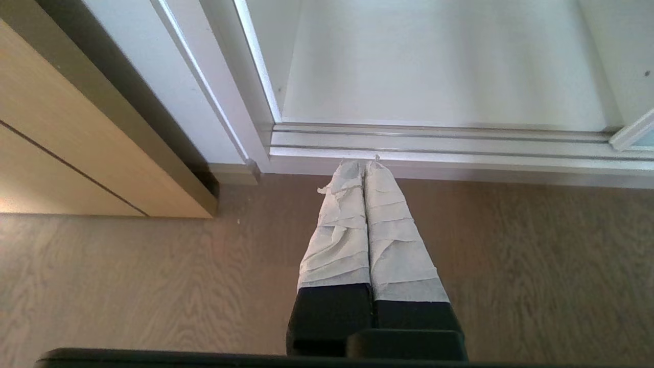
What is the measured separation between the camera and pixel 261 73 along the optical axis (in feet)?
1.998

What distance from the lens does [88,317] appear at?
63.4 cm

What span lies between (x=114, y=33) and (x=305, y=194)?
1.455 ft

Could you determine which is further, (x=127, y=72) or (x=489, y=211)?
(x=489, y=211)

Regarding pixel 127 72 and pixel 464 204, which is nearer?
pixel 127 72

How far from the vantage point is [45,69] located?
0.318 metres

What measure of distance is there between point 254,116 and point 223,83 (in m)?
0.112

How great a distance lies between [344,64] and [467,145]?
1.145ft

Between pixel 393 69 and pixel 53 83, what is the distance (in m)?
0.655

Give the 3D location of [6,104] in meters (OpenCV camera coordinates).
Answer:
(-0.364, -0.097, 0.370)

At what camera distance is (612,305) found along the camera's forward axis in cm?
61.8

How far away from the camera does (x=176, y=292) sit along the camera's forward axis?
0.650 m

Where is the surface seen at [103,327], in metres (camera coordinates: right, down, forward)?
(-0.430, 0.261, 0.625)

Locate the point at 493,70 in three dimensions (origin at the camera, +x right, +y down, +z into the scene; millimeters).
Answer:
(385, -280, 776)

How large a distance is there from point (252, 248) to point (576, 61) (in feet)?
2.820

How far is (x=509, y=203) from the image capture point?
0.713m

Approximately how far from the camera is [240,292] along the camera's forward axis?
2.123 feet

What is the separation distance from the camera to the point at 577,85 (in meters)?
0.747

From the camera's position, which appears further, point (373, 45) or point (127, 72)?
point (373, 45)

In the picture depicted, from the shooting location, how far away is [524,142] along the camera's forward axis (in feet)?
2.275

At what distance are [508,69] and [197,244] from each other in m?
0.804
